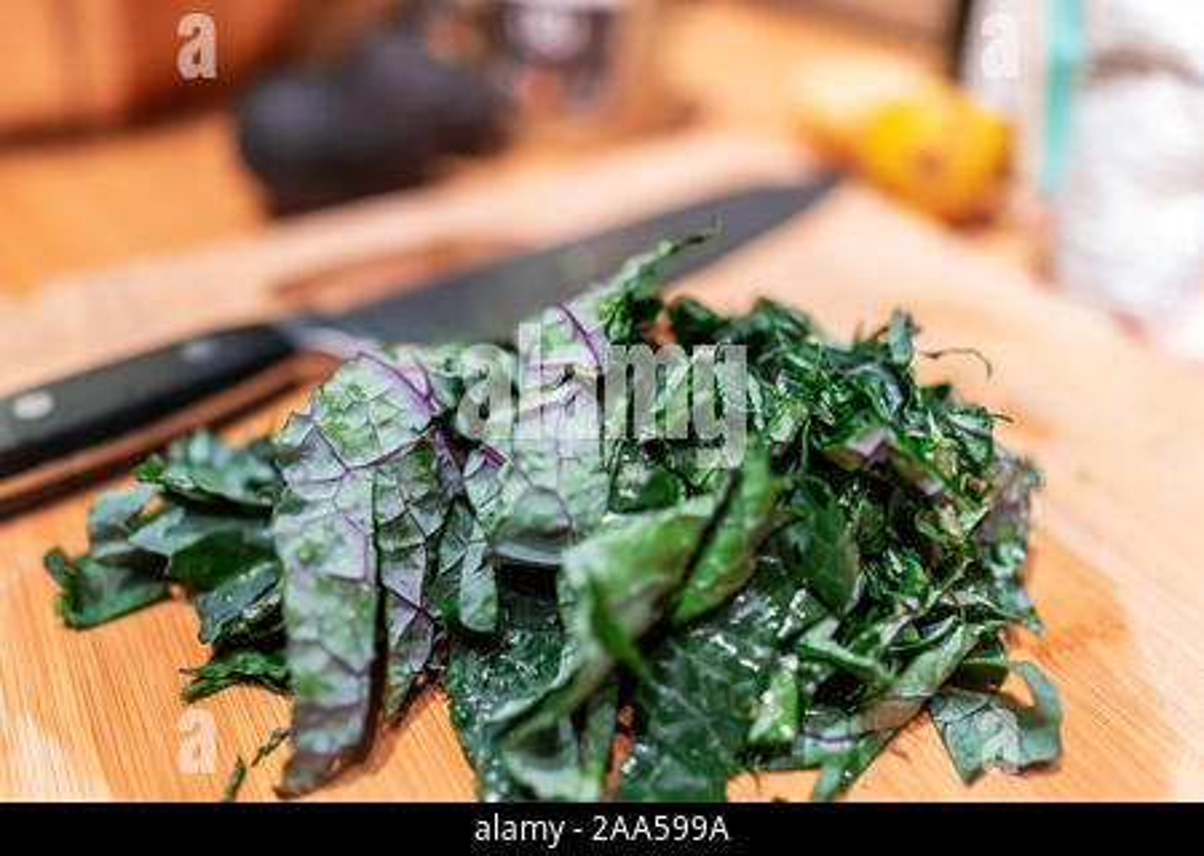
Looking at the purple veined kale leaf at (359,541), how wide is it? Tell me briefly. 40 millimetres
I'd like the distance from the camera to the yellow vegetable at (905,135). Tell me briefly. Estimated at 616 millimetres.
Report the depth value at the purple veined kale leaf at (359,541). Tell me briefly. I'd estimate 344 millimetres.
